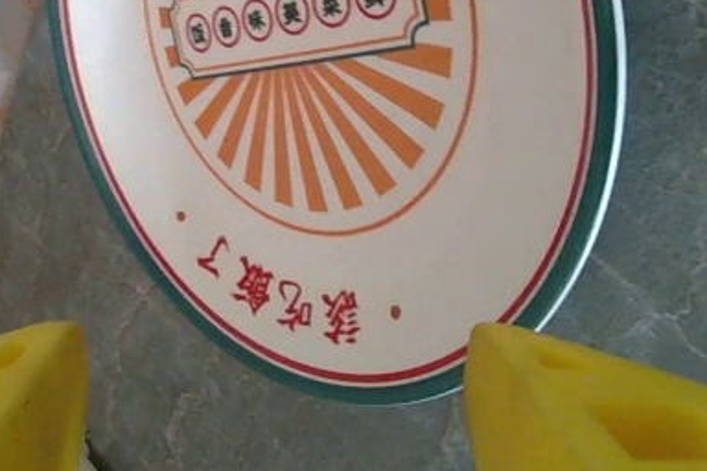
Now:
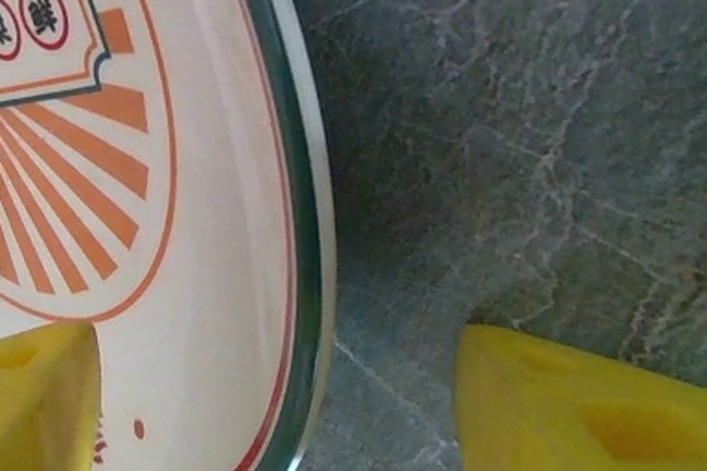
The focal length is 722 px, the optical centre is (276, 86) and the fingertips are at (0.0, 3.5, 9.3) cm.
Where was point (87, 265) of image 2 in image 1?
[366, 185]
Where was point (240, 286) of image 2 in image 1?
[513, 187]
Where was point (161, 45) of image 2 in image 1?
[478, 13]
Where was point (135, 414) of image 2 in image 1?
[393, 301]
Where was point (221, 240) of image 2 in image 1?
[502, 154]
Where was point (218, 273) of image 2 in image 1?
[493, 180]
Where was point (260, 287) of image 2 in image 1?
[539, 187]
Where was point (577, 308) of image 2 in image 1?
out of view
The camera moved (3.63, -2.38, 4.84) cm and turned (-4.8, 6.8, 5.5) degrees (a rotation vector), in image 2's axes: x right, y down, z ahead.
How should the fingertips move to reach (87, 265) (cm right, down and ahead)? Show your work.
Same point in image 1: (366, 185)
Lens distortion: small
Corrected for the turn = (366, 185) rotated by (4.8, -6.8, -5.5) degrees = (286, 119)
Parallax in x = 286 - 87 = 199 px
Pixels from centre = 286 - 276 = 10 px
Depth = (focal length * move right - pixels from centre * move ahead) / parallax = (722 * 3.63 - 10 * 4.84) / 199 = (2620.86 - 48.4) / 199 = 2572.46 / 199 = 12.9 cm
Right of the camera = (x - centre x) * depth / focal length = (87 - 276) * 12.9 / 722 = -3.4 cm
Down from the camera = (y - centre y) * depth / focal length = (265 - 86) * 12.9 / 722 = 3.2 cm
From the fingertips = (right, down, depth) - fingertips = (-3.4, 3.2, 12.9) - (0.0, 3.5, 9.3) = (-3.4, -0.3, 3.6) cm
Between the fingers? no
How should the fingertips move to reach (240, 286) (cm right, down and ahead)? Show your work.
Same point in image 1: (513, 187)
Lens distortion: small
Corrected for the turn = (513, 187) rotated by (4.8, -6.8, -5.5) degrees = (425, 106)
Parallax in x = 425 - 240 = 185 px
Pixels from centre = 425 - 276 = 149 px
Depth = (focal length * move right - pixels from centre * move ahead) / parallax = (722 * 3.63 - 149 * 4.84) / 185 = (2620.86 - 721.16) / 185 = 1899.7 / 185 = 10.3 cm
Right of the camera = (x - centre x) * depth / focal length = (240 - 276) * 10.3 / 722 = -0.5 cm
Down from the camera = (y - centre y) * depth / focal length = (286 - 86) * 10.3 / 722 = 2.9 cm
From the fingertips = (right, down, depth) - fingertips = (-0.5, 2.9, 10.3) - (0.0, 3.5, 9.3) = (-0.5, -0.6, 1.0) cm
Between the fingers? maybe
